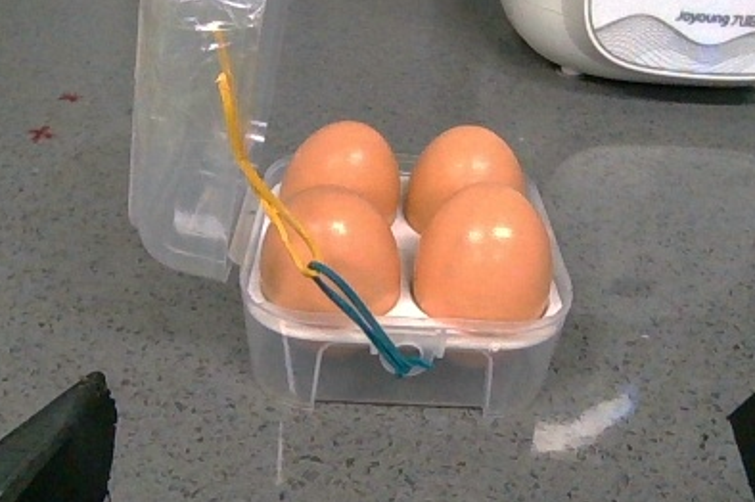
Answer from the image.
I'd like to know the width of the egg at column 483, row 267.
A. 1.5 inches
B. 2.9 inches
A
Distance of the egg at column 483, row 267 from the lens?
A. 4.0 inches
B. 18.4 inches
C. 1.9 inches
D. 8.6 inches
D
